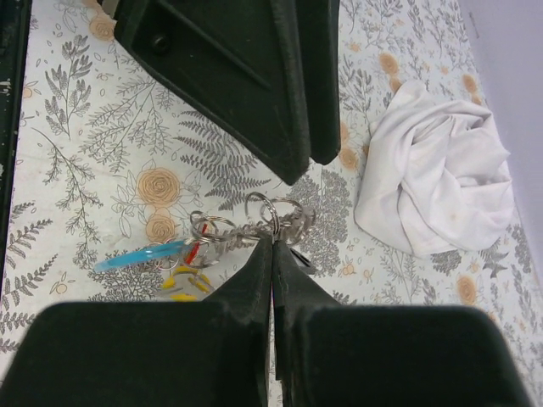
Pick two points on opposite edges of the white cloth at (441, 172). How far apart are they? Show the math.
Actual size ≈ 21.0 cm
Edge pixels: (424, 254), (457, 101)
Size in pixels = √((457 − 424)² + (254 − 101)²) = 157 px
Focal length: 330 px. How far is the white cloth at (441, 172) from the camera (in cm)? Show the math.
Distance = focal length × actual size ÷ size in pixels = 330 × 21.0 ÷ 157 = 44.1 cm
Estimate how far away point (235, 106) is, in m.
0.122
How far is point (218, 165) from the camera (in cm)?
34.6
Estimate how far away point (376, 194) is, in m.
0.385
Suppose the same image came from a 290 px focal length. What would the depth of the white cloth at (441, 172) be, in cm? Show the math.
Distance = focal length × actual size ÷ size in pixels = 290 × 21.0 ÷ 157 = 38.8 cm
